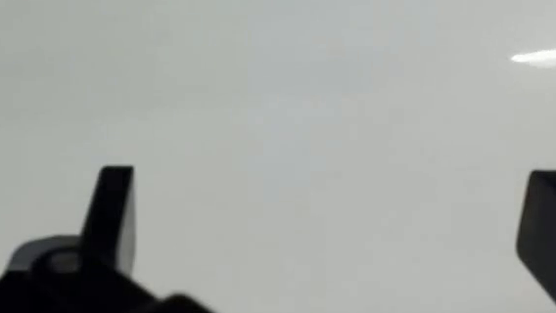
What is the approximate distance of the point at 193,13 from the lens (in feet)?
1.223

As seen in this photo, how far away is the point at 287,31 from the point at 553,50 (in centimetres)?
13.0

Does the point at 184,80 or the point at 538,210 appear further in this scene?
the point at 184,80

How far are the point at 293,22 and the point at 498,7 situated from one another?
3.95 inches

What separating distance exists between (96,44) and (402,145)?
0.170m

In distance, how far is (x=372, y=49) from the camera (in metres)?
0.372

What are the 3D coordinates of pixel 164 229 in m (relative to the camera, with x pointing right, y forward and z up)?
(-0.063, 0.394, -0.040)

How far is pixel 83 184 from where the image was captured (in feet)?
1.282

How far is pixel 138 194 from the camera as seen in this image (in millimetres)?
391

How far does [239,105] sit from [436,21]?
108 millimetres

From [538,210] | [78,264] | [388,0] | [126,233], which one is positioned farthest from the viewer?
[388,0]

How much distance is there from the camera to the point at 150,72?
1.244ft

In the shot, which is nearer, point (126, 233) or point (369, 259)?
point (126, 233)

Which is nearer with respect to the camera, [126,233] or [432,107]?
[126,233]

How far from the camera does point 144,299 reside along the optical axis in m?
0.099

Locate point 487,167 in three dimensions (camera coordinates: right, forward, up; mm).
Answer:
(105, 381, -5)

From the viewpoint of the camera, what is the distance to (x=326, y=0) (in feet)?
1.212

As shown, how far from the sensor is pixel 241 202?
15.34 inches

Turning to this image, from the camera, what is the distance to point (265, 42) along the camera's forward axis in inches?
14.72

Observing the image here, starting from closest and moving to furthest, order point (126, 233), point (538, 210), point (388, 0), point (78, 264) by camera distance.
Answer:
1. point (78, 264)
2. point (126, 233)
3. point (538, 210)
4. point (388, 0)

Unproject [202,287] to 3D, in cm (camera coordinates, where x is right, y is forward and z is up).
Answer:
(-4.3, 40.0, -7.2)

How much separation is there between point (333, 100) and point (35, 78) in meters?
0.162
